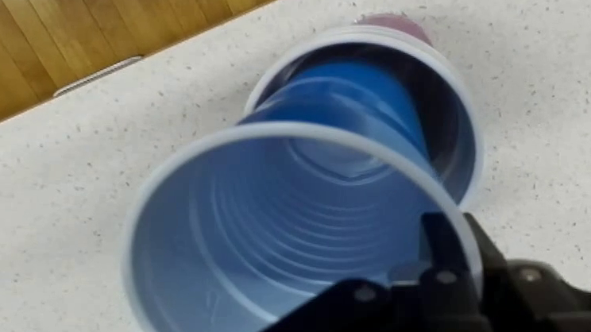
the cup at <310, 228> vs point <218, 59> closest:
cup at <310, 228>
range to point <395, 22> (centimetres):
29.9
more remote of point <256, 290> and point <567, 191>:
point <567, 191>
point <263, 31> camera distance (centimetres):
34.8
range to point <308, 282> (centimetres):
19.1
